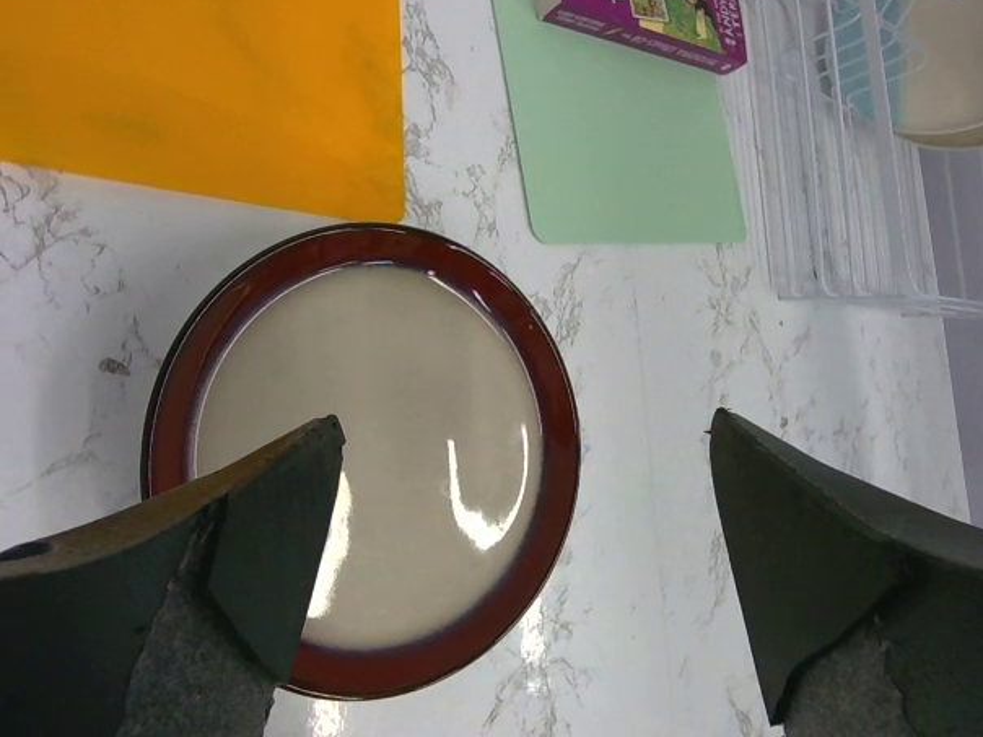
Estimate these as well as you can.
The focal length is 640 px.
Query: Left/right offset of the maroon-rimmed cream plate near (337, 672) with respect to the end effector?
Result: 7.6 cm to the left
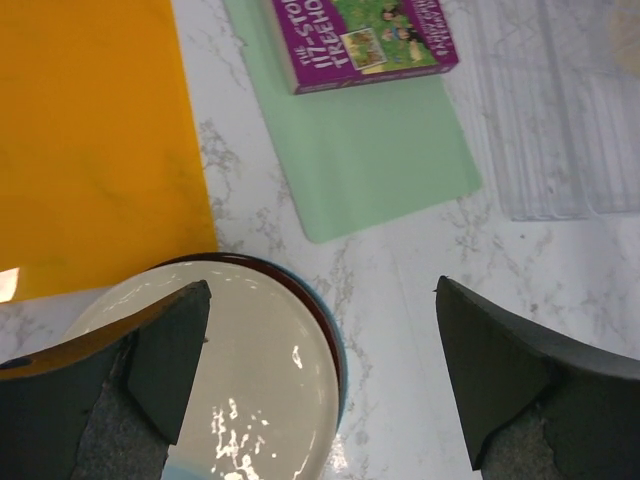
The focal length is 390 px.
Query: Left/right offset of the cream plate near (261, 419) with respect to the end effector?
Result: 4.8 cm to the left
